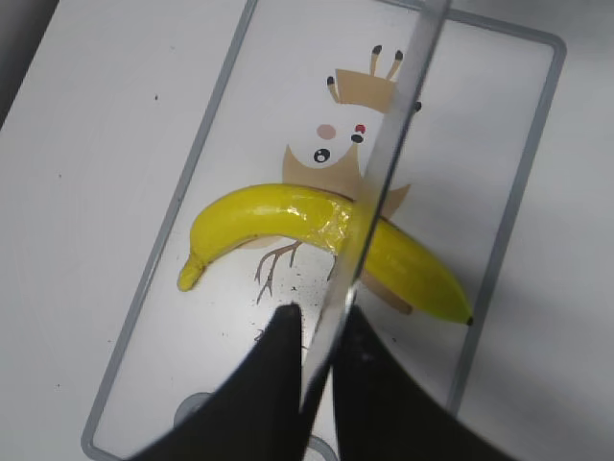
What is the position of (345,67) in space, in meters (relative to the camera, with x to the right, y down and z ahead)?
(0.025, -0.104, 0.332)

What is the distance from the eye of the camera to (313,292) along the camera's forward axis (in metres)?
0.315

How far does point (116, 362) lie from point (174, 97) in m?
0.193

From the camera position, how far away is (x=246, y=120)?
33.5 centimetres

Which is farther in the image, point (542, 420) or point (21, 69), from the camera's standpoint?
point (21, 69)

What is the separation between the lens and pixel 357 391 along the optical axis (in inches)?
3.35

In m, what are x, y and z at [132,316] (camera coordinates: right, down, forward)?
(-0.123, 0.070, 0.328)

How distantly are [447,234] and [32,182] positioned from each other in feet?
0.999

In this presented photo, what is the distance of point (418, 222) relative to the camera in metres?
0.313

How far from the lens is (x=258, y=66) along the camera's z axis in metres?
0.339

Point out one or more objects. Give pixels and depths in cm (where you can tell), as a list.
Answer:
- cutting board (520, 181): 31.2 cm
- knife blade (378, 182)
- plastic banana (321, 245): 29.2 cm

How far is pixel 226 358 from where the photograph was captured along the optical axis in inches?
12.52

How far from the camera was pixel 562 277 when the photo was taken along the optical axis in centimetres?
30.5

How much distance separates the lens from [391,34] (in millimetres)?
333

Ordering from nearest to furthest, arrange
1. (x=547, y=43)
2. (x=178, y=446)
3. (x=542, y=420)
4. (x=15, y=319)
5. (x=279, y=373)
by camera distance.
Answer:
(x=178, y=446)
(x=279, y=373)
(x=542, y=420)
(x=547, y=43)
(x=15, y=319)

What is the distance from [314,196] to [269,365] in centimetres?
20.7

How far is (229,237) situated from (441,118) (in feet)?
0.537

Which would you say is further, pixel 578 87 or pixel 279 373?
pixel 578 87
